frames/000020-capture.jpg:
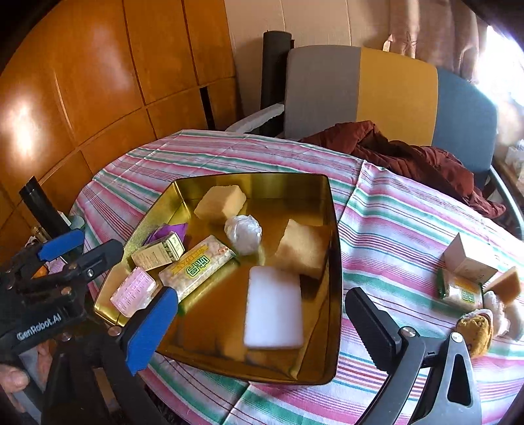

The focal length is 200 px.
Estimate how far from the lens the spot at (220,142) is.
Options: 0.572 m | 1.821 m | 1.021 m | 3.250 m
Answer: 0.572 m
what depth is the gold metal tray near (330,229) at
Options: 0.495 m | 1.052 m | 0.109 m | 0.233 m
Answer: 0.233 m
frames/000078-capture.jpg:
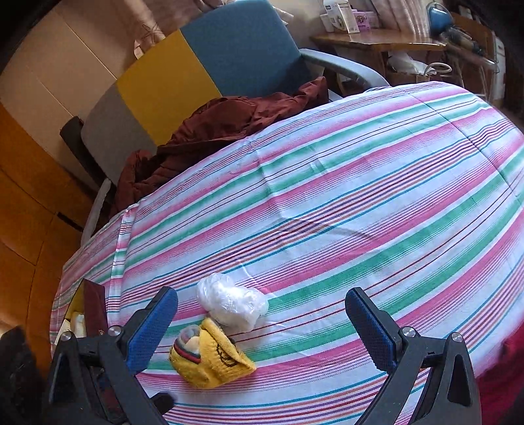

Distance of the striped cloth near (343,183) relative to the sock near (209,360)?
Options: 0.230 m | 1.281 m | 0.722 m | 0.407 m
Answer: 0.230 m
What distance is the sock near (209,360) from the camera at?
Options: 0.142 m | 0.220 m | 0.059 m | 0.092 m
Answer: 0.142 m
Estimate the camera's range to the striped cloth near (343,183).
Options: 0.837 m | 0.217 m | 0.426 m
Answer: 0.217 m
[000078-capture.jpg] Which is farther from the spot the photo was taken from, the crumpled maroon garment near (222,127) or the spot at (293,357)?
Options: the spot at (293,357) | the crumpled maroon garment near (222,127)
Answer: the crumpled maroon garment near (222,127)
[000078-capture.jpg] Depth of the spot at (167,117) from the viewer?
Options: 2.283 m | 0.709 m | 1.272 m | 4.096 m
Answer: 0.709 m
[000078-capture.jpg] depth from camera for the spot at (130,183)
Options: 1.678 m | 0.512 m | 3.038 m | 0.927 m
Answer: 0.512 m
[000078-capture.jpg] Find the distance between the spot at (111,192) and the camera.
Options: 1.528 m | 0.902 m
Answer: 0.902 m
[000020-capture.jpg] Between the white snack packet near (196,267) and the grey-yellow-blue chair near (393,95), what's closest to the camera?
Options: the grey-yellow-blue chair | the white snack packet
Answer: the white snack packet
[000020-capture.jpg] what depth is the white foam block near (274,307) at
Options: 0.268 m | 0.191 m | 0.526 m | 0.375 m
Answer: 0.191 m
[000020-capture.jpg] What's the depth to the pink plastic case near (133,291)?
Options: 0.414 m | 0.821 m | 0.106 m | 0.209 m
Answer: 0.209 m
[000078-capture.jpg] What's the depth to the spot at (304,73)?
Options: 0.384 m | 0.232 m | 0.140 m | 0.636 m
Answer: 0.636 m
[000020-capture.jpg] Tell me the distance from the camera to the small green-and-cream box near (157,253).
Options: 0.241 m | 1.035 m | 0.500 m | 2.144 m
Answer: 0.241 m
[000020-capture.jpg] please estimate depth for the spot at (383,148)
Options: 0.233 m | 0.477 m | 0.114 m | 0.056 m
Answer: 0.477 m
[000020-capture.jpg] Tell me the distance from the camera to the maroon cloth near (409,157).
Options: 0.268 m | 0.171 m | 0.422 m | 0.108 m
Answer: 0.422 m
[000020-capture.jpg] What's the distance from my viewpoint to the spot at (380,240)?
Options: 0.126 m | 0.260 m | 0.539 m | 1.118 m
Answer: 0.260 m
